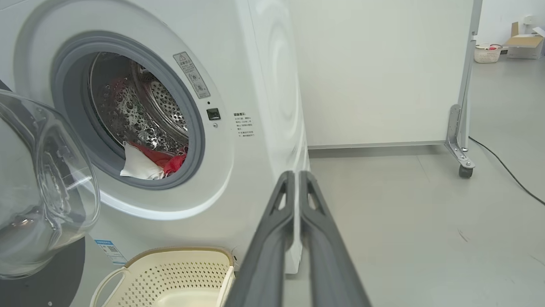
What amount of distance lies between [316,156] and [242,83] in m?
0.713

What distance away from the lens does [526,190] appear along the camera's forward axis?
61.0 cm

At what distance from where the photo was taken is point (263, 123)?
36.2 cm

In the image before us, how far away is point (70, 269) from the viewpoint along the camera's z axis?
0.359 m

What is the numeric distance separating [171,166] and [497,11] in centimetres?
253.5

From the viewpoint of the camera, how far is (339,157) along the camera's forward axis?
3.154 feet

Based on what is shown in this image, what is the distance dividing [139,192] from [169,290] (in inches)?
9.52

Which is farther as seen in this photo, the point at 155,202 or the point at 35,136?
the point at 155,202

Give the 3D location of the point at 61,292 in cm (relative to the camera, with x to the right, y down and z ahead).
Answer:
(-28.2, 18.6, 32.8)

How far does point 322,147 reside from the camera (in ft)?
3.137

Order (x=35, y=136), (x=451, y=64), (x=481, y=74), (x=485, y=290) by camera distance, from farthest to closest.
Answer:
(x=481, y=74)
(x=451, y=64)
(x=485, y=290)
(x=35, y=136)

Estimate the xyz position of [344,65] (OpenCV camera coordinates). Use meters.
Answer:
(0.236, -0.292, 0.801)

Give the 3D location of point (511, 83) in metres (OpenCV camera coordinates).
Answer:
(1.343, -0.395, 1.269)

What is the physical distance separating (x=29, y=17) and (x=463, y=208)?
0.961 metres

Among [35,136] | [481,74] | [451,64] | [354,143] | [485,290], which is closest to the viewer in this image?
[35,136]

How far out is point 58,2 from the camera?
1.102 feet

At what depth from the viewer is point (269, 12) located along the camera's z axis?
1.350 ft

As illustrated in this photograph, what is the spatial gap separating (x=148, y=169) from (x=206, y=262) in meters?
0.228

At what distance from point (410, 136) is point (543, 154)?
408mm

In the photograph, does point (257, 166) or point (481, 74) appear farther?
point (481, 74)

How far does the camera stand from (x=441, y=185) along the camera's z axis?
2.325 ft

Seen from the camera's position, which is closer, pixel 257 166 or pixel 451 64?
pixel 257 166

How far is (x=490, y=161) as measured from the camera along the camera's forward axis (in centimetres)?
74.9
